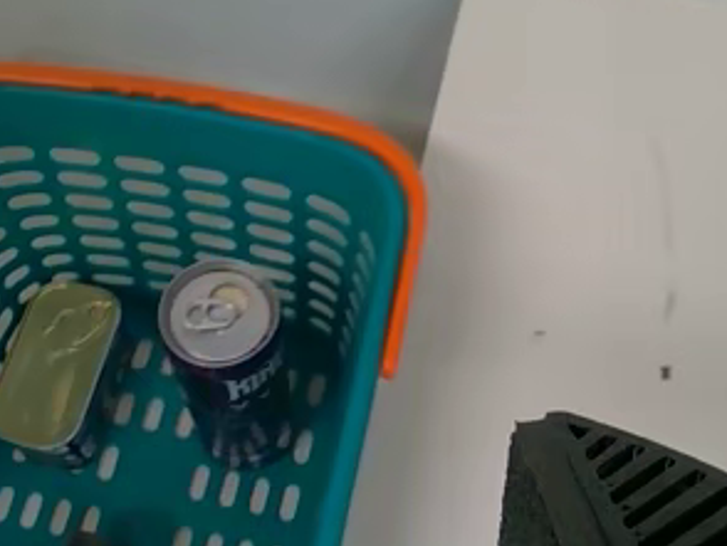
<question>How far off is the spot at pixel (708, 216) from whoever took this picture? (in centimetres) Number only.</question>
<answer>47.8</answer>
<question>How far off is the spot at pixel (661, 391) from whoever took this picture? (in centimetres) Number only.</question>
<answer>43.5</answer>
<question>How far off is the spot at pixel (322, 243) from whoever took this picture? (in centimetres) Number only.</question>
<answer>50.5</answer>
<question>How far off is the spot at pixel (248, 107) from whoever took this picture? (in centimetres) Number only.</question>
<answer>45.5</answer>
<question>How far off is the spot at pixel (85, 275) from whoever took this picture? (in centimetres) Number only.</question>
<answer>58.2</answer>
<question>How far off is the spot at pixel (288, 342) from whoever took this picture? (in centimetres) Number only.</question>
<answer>57.8</answer>
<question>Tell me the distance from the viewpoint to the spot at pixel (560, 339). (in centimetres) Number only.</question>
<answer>44.6</answer>
